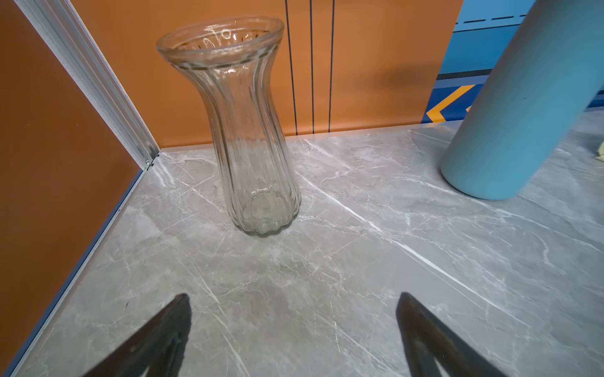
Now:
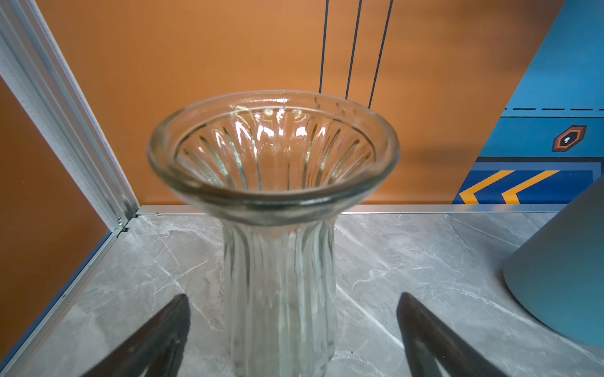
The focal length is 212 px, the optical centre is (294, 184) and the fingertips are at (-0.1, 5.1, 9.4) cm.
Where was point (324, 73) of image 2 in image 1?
[288, 9]
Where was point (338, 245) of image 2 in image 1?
[313, 157]
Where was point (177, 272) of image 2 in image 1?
[193, 183]
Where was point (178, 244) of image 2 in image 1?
[192, 168]
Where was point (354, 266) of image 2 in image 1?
[324, 170]
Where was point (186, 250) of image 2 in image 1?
[198, 170]
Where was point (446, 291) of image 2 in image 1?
[392, 179]
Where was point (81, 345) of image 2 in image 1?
[138, 224]
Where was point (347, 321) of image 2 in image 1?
[313, 201]
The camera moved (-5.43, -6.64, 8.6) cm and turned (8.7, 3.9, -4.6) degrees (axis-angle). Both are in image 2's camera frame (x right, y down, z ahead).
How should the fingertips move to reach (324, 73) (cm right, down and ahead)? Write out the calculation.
Same point in image 1: (288, 9)
Lens distortion: small
With the camera's turn undone = (288, 9) rotated by (-8.7, -3.9, 4.6) degrees = (286, 57)
Shift in x = 286 - 324 = -38 px
Pixels from centre = 286 - 294 = -8 px
Depth = (focal length * move right - pixels from centre * move ahead) / shift = (212 * (-5.43) - (-8) * 8.6) / (-38) = (-1151.16 - (-68.8)) / (-38) = -1082.36 / (-38) = 28.5 cm
Right of the camera ≈ 4.0 cm
Down from the camera ≈ -14.0 cm
From the fingertips = (right, down, depth) - fingertips = (4.0, -14.0, 28.5) - (-0.1, 5.1, 9.4) = (4.1, -19.1, 19.1) cm
Between the fingers? no
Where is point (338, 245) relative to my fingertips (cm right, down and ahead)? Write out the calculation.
Same point in image 1: (313, 157)
Lens distortion: small, but non-square pixels can throw off triangulation
Depth ≈ 30.9 cm
Right of the camera ≈ 6.5 cm
Down from the camera ≈ 8.3 cm
From the fingertips = (right, down, depth) - fingertips = (6.5, 8.3, 30.9) - (-0.1, 5.1, 9.4) = (6.6, 3.2, 21.5) cm
Between the fingers? no
